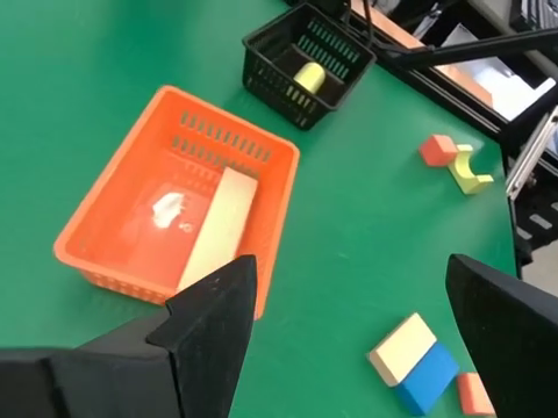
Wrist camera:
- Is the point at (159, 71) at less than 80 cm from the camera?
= yes
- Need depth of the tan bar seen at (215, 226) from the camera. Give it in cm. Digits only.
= 28.7
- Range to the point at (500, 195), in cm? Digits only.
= 49.4
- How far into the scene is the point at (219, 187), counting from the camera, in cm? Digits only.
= 30.6
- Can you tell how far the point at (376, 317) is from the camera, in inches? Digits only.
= 12.6
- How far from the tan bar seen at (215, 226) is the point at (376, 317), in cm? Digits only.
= 15.8
